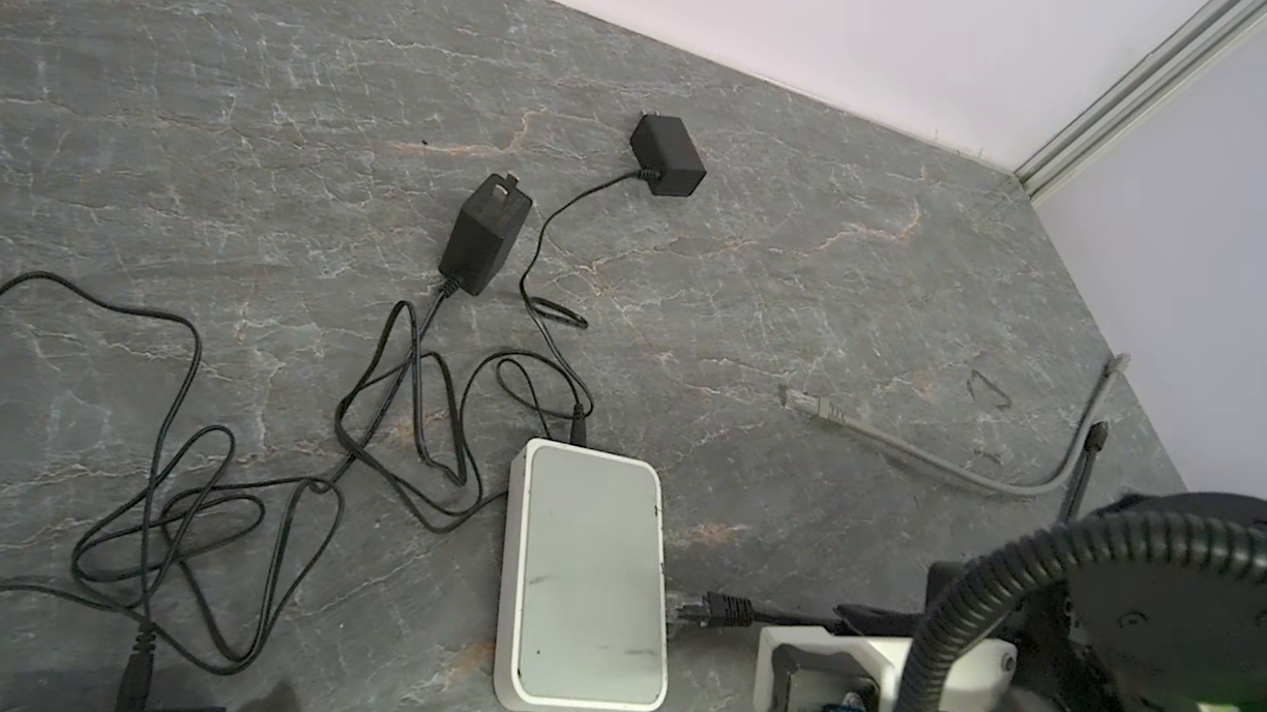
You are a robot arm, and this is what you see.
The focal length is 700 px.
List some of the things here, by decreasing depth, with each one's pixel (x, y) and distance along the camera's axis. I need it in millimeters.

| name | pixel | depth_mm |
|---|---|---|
| black power adapter | [663, 146] | 479 |
| black power adapter | [488, 225] | 345 |

